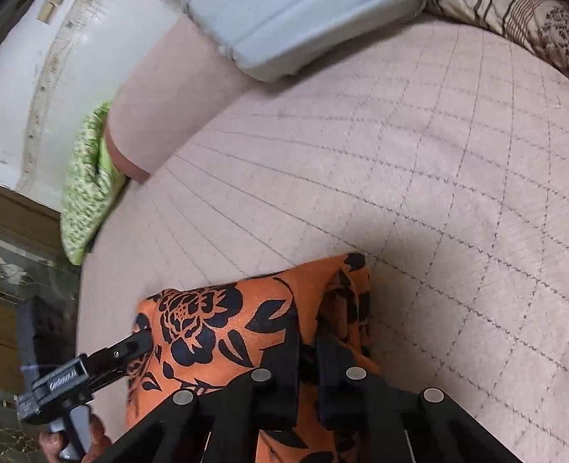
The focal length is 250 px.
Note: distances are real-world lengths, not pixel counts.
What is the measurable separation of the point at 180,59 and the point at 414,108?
0.435 m

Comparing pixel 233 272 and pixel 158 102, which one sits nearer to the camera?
pixel 233 272

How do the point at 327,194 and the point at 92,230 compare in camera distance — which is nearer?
the point at 327,194

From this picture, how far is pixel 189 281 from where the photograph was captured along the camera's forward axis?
0.272 meters

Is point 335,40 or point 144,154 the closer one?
point 335,40

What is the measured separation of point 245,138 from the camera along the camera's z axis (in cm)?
31.4

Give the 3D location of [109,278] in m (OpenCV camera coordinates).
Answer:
(-0.414, 0.097, 0.489)

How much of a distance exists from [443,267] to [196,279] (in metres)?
0.236

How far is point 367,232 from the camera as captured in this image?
165mm

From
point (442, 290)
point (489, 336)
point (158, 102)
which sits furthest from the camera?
point (158, 102)

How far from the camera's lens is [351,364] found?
7.8 cm

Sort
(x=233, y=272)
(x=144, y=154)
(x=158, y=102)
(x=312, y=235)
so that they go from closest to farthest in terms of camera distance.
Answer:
1. (x=312, y=235)
2. (x=233, y=272)
3. (x=158, y=102)
4. (x=144, y=154)

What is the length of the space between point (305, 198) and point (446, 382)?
0.170 meters

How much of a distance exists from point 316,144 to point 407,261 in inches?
5.50

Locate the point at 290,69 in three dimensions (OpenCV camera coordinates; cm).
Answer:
(0.3, -21.1, 28.3)

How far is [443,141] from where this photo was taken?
0.152 m

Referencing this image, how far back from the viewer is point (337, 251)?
0.174 metres

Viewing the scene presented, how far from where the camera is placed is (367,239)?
163 millimetres

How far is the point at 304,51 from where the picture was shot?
247 mm

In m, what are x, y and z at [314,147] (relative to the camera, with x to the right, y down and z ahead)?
(0.027, -0.079, 0.229)

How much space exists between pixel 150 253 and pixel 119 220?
30.4 cm

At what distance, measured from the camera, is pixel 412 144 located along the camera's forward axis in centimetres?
16.7

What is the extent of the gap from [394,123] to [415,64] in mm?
93
